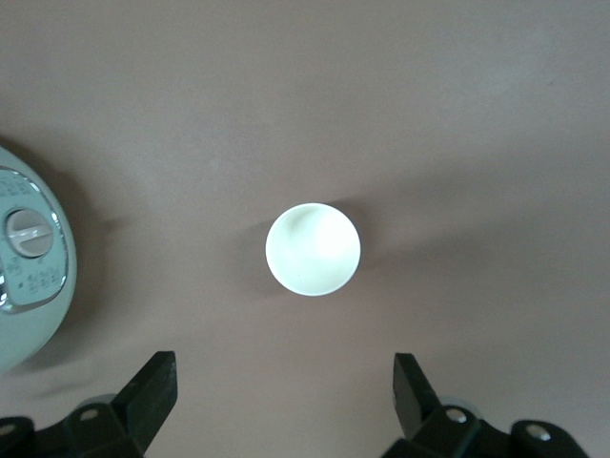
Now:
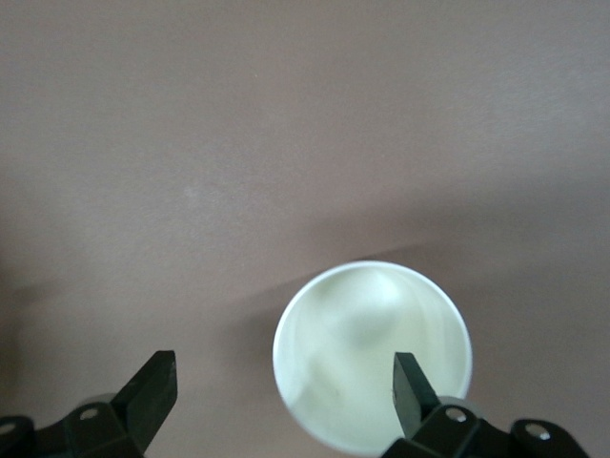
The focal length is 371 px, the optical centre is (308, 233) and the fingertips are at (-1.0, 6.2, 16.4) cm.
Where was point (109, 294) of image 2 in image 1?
[162, 225]
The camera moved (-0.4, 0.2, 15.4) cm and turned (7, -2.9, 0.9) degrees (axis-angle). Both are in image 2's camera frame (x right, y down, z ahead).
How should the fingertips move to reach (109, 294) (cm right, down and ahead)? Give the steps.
Match in image 1: (162, 225)
Lens distortion: small
Corrected for the turn = (162, 225) rotated by (-7, 2.9, -0.9) degrees = (183, 272)
Parallax in x = 183 - 109 = 74 px
Pixels from centre = 183 - 308 = -125 px
Depth = (focal length * move right - pixels from centre * move ahead) / parallax = (371 * (-0.4) - (-125) * 15.4) / 74 = (-148.4 - (-1925)) / 74 = 1776.6 / 74 = 24.0 cm
Right of the camera = (x - centre x) * depth / focal length = (109 - 308) * 24.0 / 371 = -12.9 cm
Down from the camera = (y - centre y) * depth / focal length = (294 - 233) * 24.0 / 371 = 3.9 cm
From the fingertips = (right, down, depth) - fingertips = (-12.9, 3.9, 24.0) - (-1.0, 6.2, 16.4) = (-11.9, -2.3, 7.6) cm
Would the fingertips close on that exact spot? no
